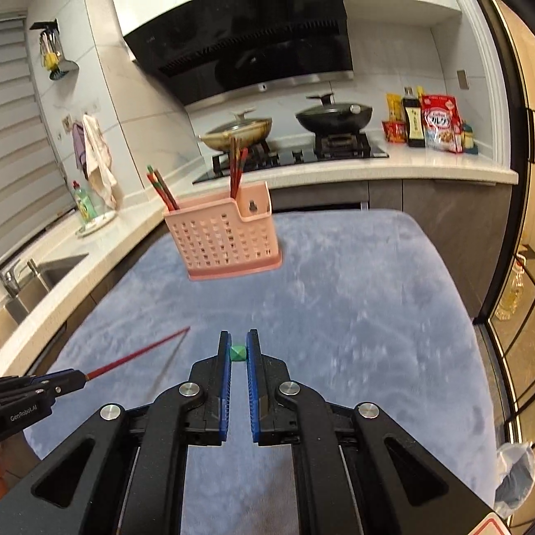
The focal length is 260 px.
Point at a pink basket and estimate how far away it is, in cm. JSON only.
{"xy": [223, 236], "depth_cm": 43.4}
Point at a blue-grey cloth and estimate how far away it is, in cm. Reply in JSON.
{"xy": [362, 312], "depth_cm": 32.6}
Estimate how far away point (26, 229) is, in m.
0.83
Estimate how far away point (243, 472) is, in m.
0.20
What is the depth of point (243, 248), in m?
0.45
